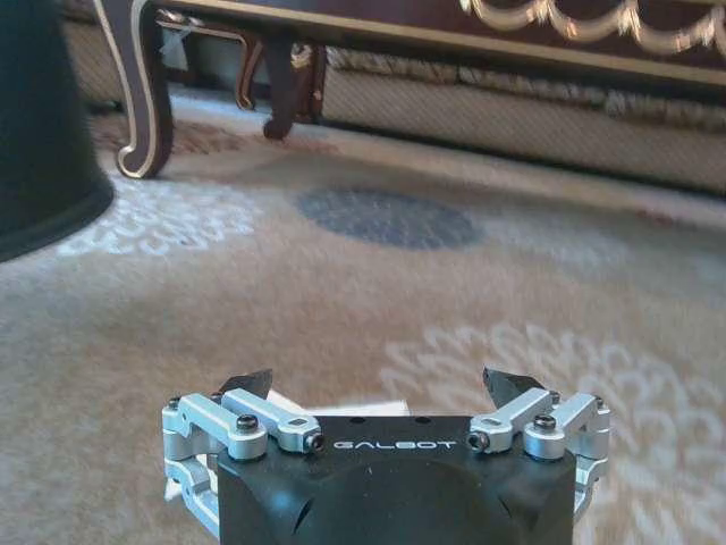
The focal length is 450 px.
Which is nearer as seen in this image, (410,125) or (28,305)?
(28,305)

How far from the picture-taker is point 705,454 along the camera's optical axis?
1.206 ft

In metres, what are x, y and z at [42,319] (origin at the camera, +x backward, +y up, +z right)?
(-0.404, -0.041, -0.289)

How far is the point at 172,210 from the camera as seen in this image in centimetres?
72.0

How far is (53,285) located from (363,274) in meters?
0.35

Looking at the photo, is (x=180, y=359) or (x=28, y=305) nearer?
(x=180, y=359)

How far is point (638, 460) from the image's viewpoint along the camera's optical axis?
1.149 feet

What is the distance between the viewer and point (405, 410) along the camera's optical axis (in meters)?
0.37

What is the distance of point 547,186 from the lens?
1433 mm

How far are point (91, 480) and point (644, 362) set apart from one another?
53.3 cm

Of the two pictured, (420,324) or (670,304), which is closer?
(420,324)

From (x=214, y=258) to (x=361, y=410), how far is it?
0.32 meters

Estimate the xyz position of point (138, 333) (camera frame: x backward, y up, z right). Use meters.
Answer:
(-0.408, -0.053, -0.202)

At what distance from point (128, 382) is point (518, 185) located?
126.6 cm

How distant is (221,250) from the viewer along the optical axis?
0.60 m

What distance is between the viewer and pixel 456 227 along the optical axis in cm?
85.7

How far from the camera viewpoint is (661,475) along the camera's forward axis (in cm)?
34.0

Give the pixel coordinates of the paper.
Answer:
[365,410]
